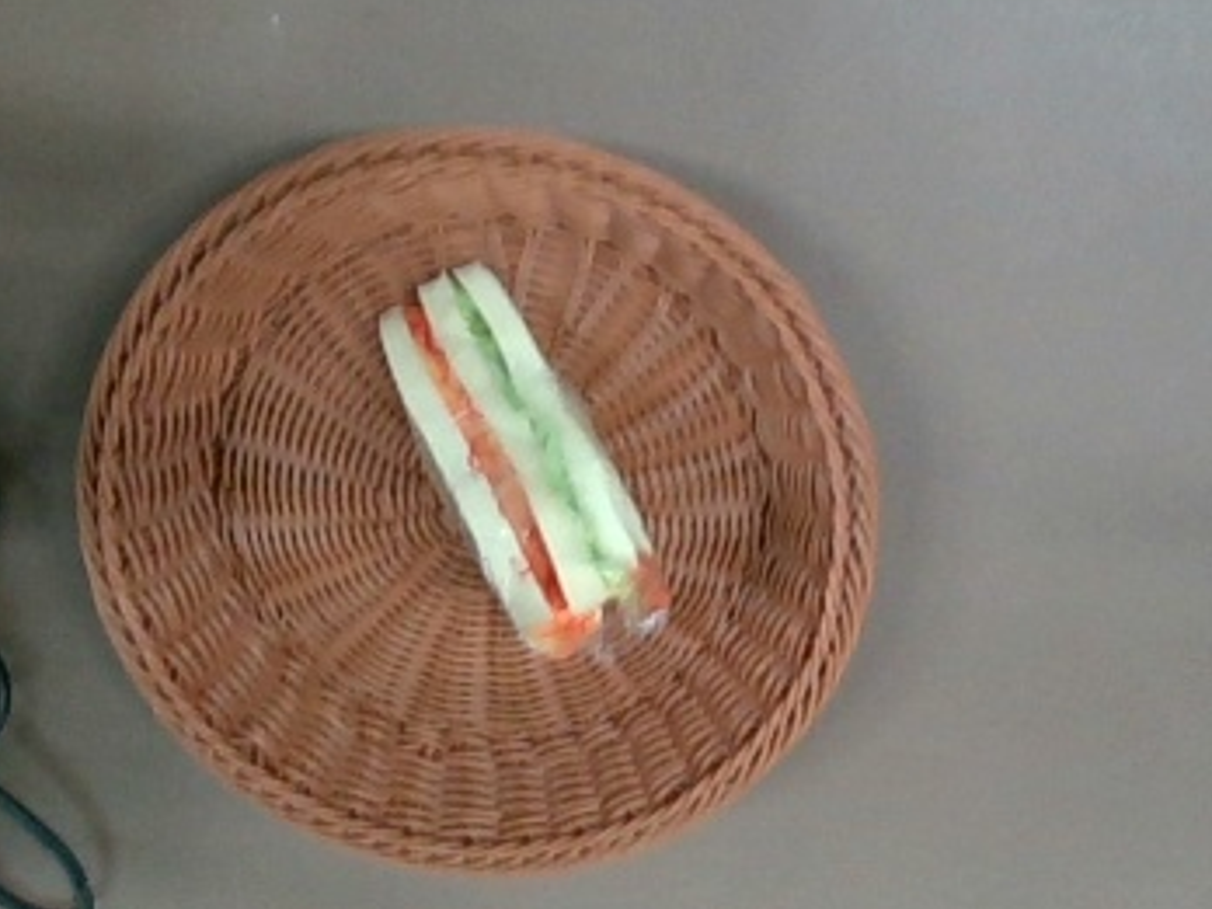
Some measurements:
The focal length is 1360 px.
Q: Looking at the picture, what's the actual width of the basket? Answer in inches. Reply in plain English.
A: Something like 11.6 inches.
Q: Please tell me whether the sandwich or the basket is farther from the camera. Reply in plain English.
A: The basket, I'd say.
